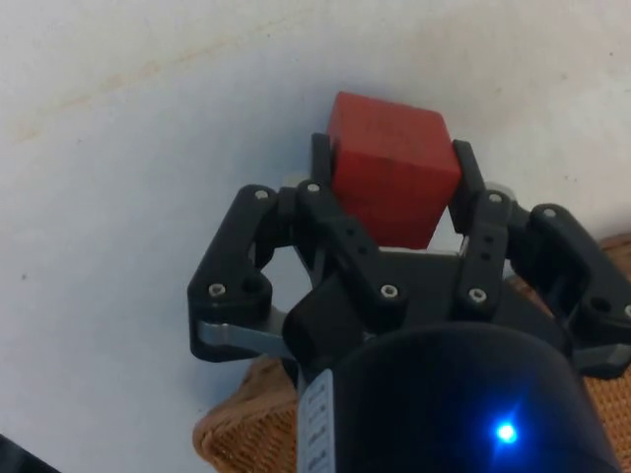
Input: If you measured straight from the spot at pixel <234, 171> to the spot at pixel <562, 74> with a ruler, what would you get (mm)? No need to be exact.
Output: approx. 178 mm
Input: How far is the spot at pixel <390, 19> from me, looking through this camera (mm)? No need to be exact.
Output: approx. 280 mm
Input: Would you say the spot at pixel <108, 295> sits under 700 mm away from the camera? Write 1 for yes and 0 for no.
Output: 1
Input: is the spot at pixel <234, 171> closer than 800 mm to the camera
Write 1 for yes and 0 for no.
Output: 1
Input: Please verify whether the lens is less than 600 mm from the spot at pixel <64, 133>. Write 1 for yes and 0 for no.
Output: 1
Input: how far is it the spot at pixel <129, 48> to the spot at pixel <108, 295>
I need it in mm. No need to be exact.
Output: approx. 182 mm
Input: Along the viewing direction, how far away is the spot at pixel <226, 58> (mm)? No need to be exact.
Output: approx. 295 mm
